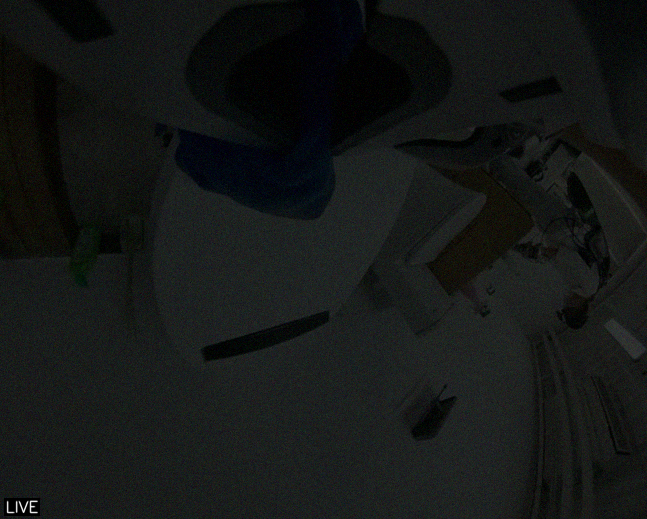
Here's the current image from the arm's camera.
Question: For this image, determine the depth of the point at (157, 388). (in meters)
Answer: Roughly 0.370 meters.

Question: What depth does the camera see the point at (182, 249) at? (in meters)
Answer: The camera is 0.176 meters from the point at (182, 249).

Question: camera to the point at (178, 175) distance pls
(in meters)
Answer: Estimated at 0.130 meters.

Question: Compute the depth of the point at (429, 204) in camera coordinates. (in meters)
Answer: The point at (429, 204) sits about 0.785 meters away.

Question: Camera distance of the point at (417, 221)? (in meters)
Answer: 0.820 meters, roughly.

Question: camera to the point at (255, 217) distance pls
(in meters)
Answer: Around 0.200 meters.

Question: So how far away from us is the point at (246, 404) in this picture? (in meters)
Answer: Close to 0.471 meters.

